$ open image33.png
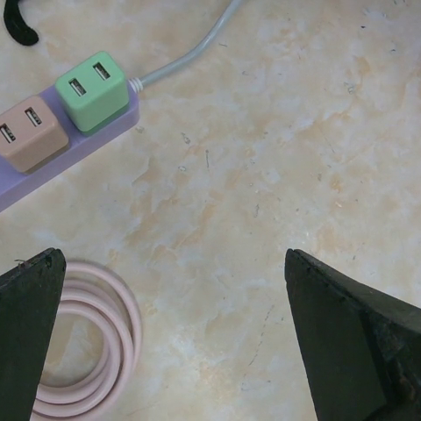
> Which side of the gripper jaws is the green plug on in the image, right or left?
left
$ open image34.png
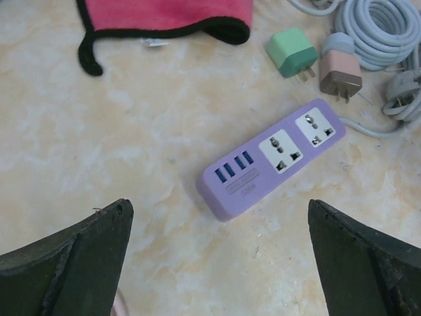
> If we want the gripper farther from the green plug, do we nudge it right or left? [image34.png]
left
